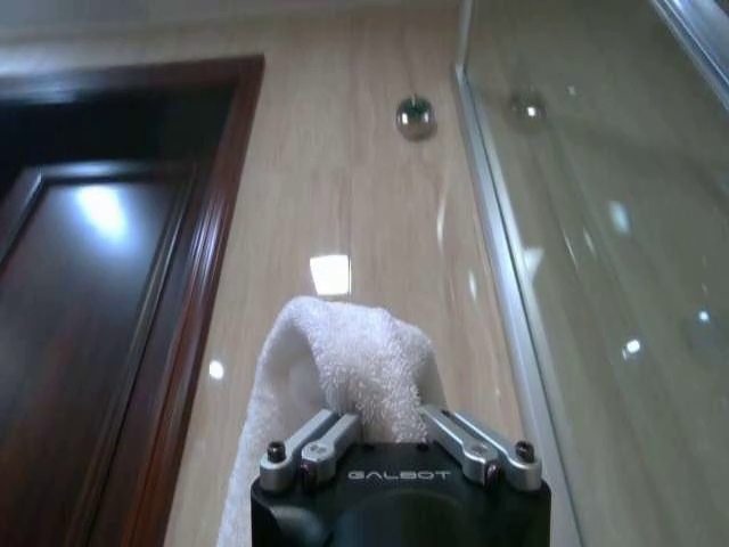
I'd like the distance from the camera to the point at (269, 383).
about 22.5 centimetres
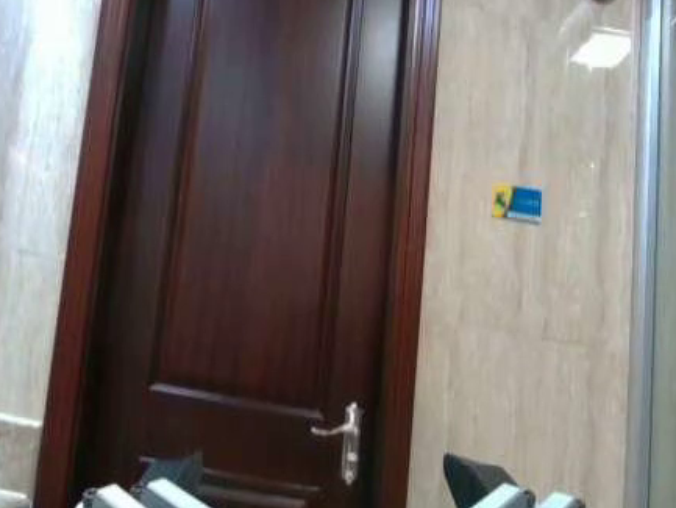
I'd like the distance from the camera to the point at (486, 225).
about 127.1 centimetres
